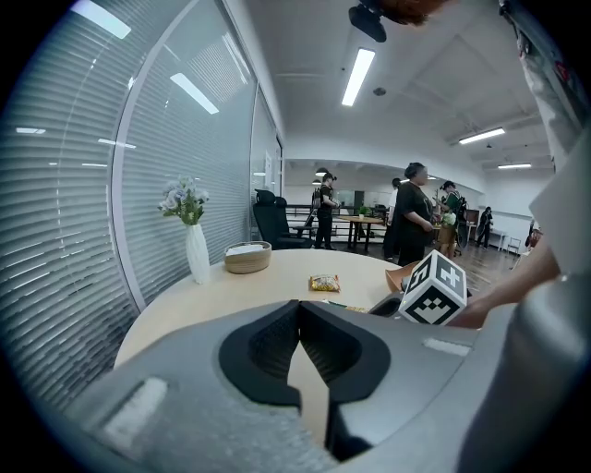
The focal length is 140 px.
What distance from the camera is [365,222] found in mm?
2440

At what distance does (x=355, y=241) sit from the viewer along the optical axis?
9.650 feet

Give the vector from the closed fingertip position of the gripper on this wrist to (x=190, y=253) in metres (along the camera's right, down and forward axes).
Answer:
(-0.360, 0.013, 0.286)

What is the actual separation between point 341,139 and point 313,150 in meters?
0.71

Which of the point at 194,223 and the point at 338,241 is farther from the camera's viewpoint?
the point at 338,241

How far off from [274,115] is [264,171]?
1093 mm

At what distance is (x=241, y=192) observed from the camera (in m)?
1.10

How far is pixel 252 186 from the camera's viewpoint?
4.304 feet

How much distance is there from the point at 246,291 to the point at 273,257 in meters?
0.31

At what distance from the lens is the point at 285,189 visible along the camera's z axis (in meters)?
3.80

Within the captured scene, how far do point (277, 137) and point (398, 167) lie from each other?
3013mm

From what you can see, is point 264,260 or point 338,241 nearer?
point 264,260

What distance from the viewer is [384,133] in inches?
104.49

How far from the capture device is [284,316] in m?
0.08

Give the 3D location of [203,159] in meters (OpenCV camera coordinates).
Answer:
(-0.484, -0.386, 0.595)

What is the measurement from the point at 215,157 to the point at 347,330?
0.95 meters

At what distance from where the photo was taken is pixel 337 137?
2.85 metres

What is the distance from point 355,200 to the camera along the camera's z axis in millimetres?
3745

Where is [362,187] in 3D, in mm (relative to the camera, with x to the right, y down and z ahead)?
(1874, -1310, 3684)

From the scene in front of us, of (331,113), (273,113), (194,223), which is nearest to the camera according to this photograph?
(194,223)

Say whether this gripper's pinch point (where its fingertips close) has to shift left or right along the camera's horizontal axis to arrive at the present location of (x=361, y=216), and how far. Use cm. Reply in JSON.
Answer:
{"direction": "right", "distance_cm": 129.9}

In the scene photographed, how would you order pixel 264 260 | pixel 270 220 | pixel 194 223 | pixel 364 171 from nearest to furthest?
pixel 194 223
pixel 264 260
pixel 270 220
pixel 364 171

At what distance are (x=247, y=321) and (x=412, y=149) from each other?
4584mm

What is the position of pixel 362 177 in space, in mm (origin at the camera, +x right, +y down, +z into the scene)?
(1854, -1584, 3595)

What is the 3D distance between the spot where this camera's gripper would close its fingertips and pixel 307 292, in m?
0.34

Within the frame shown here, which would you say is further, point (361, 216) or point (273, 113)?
point (361, 216)

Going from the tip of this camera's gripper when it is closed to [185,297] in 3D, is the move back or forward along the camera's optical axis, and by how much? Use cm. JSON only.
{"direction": "forward", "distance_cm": 23.6}
